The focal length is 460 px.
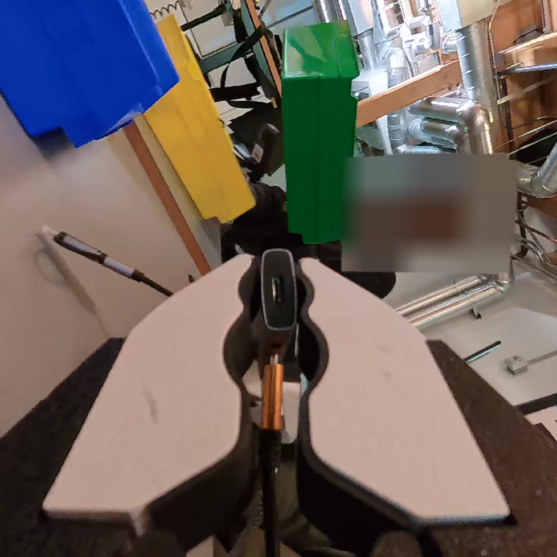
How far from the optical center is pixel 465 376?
84 millimetres

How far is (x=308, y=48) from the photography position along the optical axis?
416 millimetres

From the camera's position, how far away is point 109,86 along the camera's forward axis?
12.45 inches

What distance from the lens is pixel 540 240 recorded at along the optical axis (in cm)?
433.3

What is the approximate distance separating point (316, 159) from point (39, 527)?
0.39 metres

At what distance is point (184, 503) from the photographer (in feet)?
0.21

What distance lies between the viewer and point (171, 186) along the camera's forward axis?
2.262 feet

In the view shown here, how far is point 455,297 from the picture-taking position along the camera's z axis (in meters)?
4.31

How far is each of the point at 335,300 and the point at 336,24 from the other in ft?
1.47

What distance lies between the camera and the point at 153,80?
314 millimetres

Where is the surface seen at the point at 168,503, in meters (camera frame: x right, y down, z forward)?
(-0.015, 0.032, 0.063)

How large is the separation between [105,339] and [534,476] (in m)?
0.29

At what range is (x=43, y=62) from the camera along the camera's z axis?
311 millimetres

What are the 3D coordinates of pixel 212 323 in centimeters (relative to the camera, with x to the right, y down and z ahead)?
(-1.4, 1.0, 9.8)

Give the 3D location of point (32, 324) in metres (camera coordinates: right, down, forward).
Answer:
(-0.128, 0.024, 0.240)
